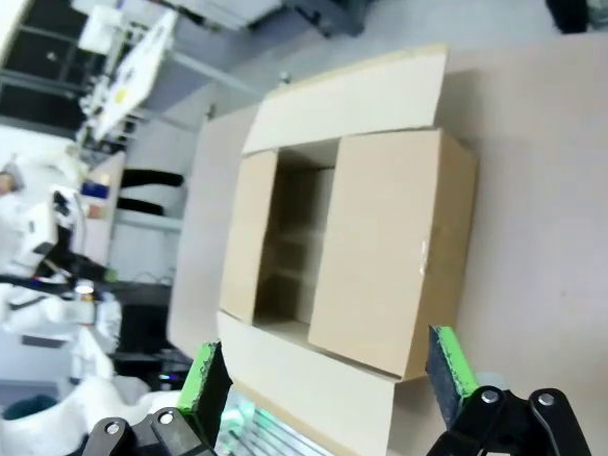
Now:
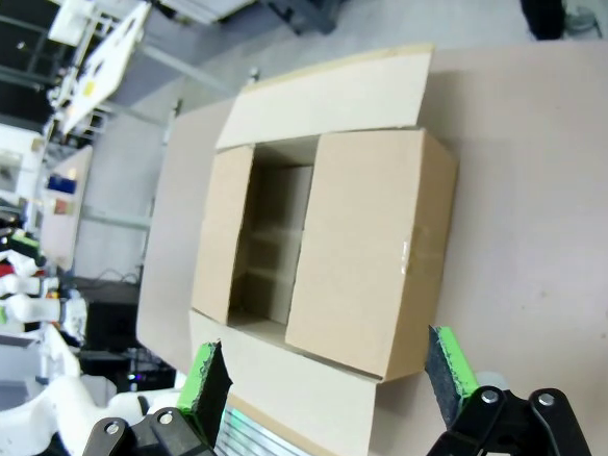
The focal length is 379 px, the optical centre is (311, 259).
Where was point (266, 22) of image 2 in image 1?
[294, 26]
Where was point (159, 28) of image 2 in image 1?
[189, 35]
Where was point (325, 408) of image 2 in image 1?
[345, 407]
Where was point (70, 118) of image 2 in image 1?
[102, 124]
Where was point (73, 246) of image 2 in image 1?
[107, 249]
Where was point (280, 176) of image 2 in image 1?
[306, 179]
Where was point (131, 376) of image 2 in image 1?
[164, 376]
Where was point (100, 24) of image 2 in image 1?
[130, 32]
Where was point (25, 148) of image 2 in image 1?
[58, 155]
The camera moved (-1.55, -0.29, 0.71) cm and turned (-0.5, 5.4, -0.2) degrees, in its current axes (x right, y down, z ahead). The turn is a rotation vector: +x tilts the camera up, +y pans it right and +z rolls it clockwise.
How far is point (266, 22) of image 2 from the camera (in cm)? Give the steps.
Same point in image 1: (294, 26)
Lens distortion: too large to triangulate
Depth: about 223.6 cm
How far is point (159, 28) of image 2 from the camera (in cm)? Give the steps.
Same point in image 1: (189, 35)
Lens distortion: too large to triangulate
Depth: about 372.7 cm
